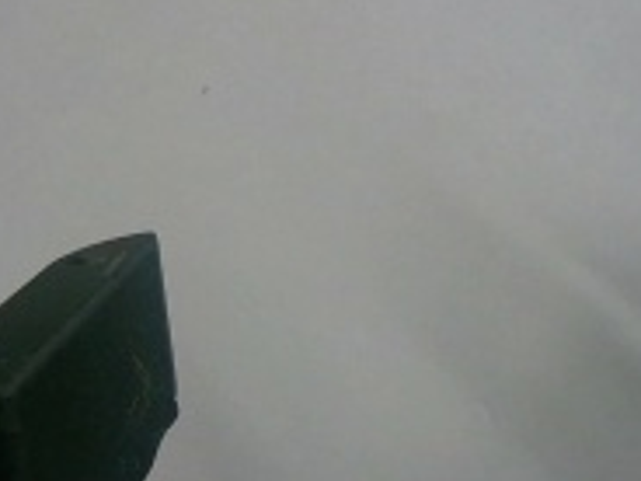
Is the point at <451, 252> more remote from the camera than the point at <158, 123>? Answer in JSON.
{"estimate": false}
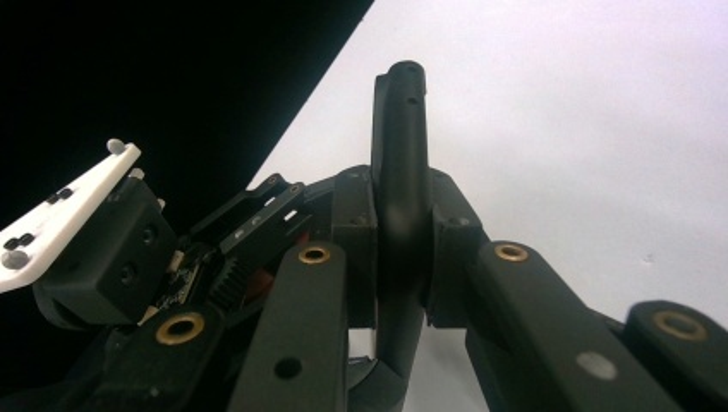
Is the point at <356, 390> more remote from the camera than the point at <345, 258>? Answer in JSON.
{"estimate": true}
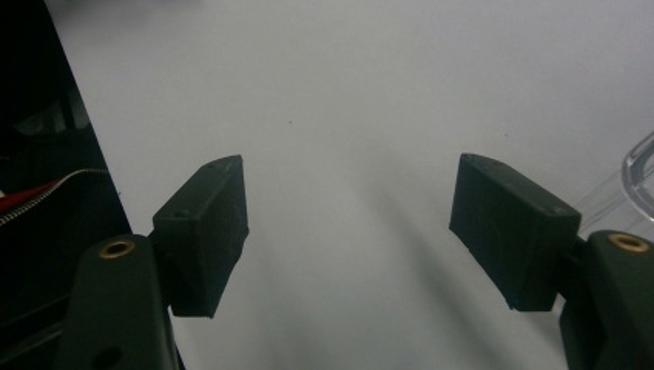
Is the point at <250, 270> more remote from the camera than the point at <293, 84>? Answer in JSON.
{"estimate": false}
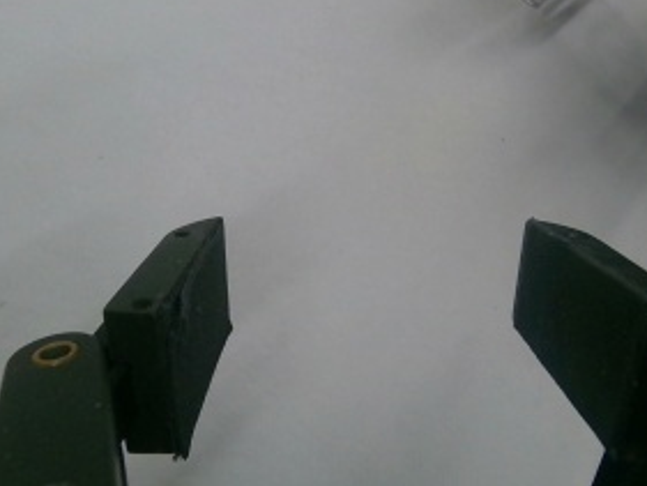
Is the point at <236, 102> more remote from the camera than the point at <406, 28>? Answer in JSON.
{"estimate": false}
